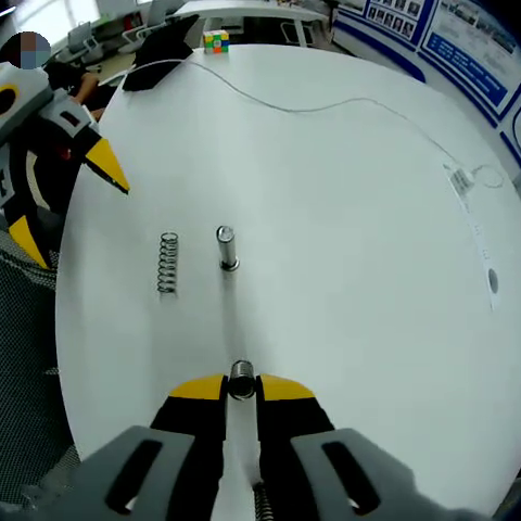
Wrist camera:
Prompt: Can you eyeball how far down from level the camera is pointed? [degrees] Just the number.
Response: 70

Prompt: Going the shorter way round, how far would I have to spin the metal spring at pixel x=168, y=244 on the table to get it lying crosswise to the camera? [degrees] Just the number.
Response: 85

